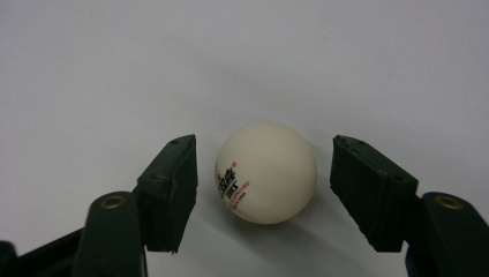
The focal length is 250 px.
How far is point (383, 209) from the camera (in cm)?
6.8
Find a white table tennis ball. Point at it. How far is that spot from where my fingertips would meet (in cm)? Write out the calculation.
Where the fingertips would meet: pixel (263, 152), depth ≈ 11.2 cm
White table tennis ball: pixel (265, 163), depth ≈ 8.2 cm
Forward = object depth - fingertip depth = 8.2 - 11.2 = -3.0 cm
Right of the fingertips ≈ -0.2 cm
Down from the fingertips ≈ 0.2 cm
Straight-line distance = √(forward² + right² + down²) = √((-3.0)² + (-0.2)² + 0.2²) = 3.0 cm
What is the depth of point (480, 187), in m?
0.11
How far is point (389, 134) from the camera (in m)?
0.12
